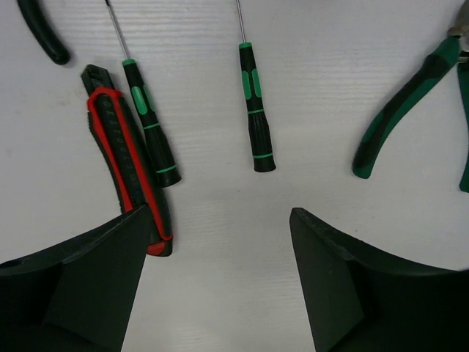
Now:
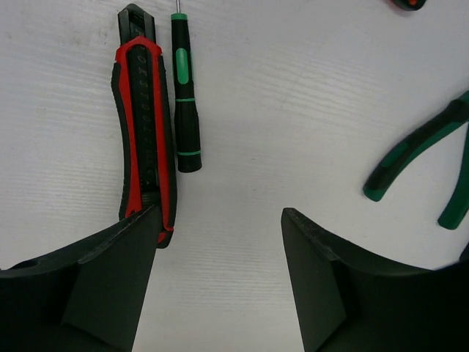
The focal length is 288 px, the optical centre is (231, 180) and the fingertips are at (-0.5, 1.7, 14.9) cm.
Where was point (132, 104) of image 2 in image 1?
[108, 140]
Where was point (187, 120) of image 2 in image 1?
[155, 143]
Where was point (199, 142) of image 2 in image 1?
[173, 158]
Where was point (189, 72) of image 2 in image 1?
[146, 103]
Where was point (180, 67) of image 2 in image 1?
[138, 101]
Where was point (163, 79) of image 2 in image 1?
[128, 114]
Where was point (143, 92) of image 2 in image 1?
[115, 128]
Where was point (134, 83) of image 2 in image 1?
[106, 123]
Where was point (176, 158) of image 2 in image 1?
[157, 176]
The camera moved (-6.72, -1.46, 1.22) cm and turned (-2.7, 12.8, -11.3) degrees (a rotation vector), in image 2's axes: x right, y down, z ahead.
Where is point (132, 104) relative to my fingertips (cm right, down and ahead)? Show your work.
Match in image 1: (108, 140)
Lens distortion: small
With the camera's turn undone = (108, 140) rotated by (2.7, -12.8, 11.3) degrees = (35, 86)
Shift in x = 35 − 132 = -97 px
Pixels from centre = 35 − 231 = -196 px
Depth = (focal length × move right − pixels from centre × move ahead) ÷ shift = (288 × (-6.72) − (-196) × 1.22) ÷ (-97) = (-1935.36 − (-239.12)) ÷ (-97) = -1696.24 ÷ (-97) = 17.5 cm
Right of the camera = (x − centre x) × depth ÷ focal length = (132 − 231) × 17.5 ÷ 288 = -6.0 cm
Down from the camera = (y − centre y) × depth ÷ focal length = (104 − 180) × 17.5 ÷ 288 = -4.6 cm
From the fingertips = (right, down, depth) − fingertips = (-6.0, -4.6, 17.5) − (-0.5, 1.7, 14.9) = (-5.5, -6.3, 2.6) cm
Between the fingers? no
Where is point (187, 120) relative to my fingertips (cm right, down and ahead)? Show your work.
Match in image 1: (155, 143)
Lens distortion: small
With the camera's turn undone = (155, 143) rotated by (2.7, -12.8, 11.3) degrees = (91, 103)
Shift in x = 91 − 187 = -96 px
Pixels from centre = 91 − 231 = -140 px
Depth = (focal length × move right − pixels from centre × move ahead) ÷ shift = (288 × (-6.72) − (-140) × 1.22) ÷ (-96) = (-1935.36 − (-170.8)) ÷ (-96) = -1764.56 ÷ (-96) = 18.4 cm
Right of the camera = (x − centre x) × depth ÷ focal length = (187 − 231) × 18.4 ÷ 288 = -2.8 cm
Down from the camera = (y − centre y) × depth ÷ focal length = (120 − 180) × 18.4 ÷ 288 = -3.8 cm
From the fingertips = (right, down, depth) − fingertips = (-2.8, -3.8, 18.4) − (-0.5, 1.7, 14.9) = (-2.3, -5.5, 3.5) cm
Between the fingers? no
